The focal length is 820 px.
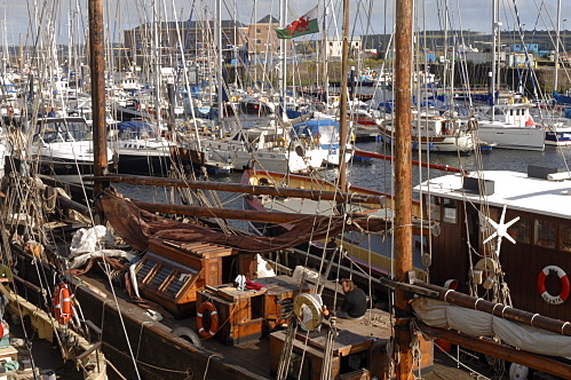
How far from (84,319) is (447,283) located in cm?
760

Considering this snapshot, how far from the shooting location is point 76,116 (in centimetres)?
5904

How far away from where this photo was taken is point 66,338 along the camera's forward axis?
15.6 m

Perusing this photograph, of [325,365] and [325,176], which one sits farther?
[325,176]

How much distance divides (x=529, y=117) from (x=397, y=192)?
192 ft

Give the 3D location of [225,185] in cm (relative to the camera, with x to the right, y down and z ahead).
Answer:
(-137, -9, 1932)

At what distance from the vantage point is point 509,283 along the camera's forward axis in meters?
17.6

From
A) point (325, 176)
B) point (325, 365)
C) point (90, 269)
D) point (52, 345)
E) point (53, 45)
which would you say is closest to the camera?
point (325, 365)

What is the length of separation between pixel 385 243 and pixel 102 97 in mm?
8741

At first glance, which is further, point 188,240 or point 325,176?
point 325,176

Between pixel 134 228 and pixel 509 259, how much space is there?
852cm

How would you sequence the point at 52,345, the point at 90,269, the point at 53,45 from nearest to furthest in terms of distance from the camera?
the point at 52,345
the point at 90,269
the point at 53,45

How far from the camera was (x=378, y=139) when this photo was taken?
6988 cm

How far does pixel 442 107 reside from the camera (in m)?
74.9

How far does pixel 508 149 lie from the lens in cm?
6793

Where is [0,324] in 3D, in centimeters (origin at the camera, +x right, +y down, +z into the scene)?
(-500, 238, 1495)

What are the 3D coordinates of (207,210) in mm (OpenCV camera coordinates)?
(-1728, 454, 18671)

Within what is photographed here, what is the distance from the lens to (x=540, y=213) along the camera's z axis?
1652 centimetres

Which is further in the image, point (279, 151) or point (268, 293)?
point (279, 151)

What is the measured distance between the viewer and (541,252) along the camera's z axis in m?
16.8

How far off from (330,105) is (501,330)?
5507 centimetres

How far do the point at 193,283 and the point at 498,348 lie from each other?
6.97 metres

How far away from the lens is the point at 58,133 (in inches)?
2113
